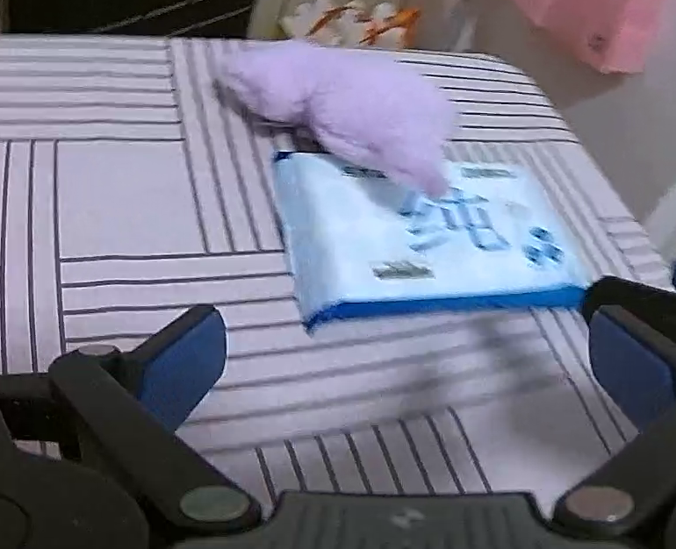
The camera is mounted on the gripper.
Operator: Is distance camera to point [528, 3] smaller than 190 cm? True or false?
Robot: True.
Operator: Point [118, 458] or point [262, 309]: which one is farther away from the camera?
Robot: Point [262, 309].
Operator: Determine whether point [239, 125] or point [340, 281] is closer to the camera.
Robot: Point [340, 281].
Operator: Say how far point [528, 3] is from point [46, 78].
Robot: 82.9 cm.
Operator: Which is farther from the spot the photo was taken from, point [560, 68] or point [46, 78]?
Robot: Point [560, 68].
Operator: Based on this photo, what's the distance between point [239, 125] and point [262, 309]?
Robot: 9.6 cm.
Operator: What's the distance between point [340, 281] and point [118, 458]?
Robot: 15.7 cm.
